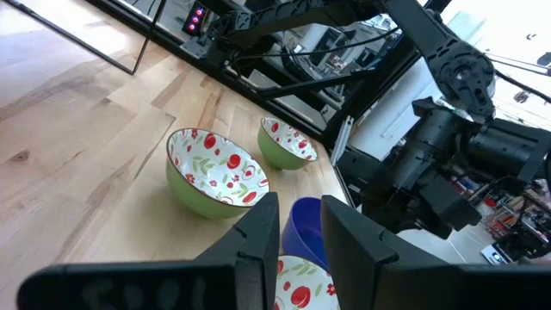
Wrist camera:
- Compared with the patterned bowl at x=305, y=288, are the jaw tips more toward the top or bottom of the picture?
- Top
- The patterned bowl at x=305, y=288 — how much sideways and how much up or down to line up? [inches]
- 0.6 inches to the right; 5.6 inches down
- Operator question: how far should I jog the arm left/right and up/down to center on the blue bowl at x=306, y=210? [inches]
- 1.1 inches to the right; 5.3 inches down
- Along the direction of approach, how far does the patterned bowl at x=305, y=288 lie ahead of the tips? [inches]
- About 4.0 inches
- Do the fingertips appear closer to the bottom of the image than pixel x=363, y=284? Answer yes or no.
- No
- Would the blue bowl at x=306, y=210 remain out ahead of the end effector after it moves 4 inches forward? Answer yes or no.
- Yes
